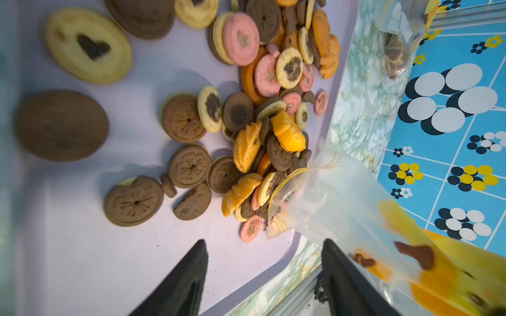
does the gripper need to shift right to line up with the tray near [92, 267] Answer: No.
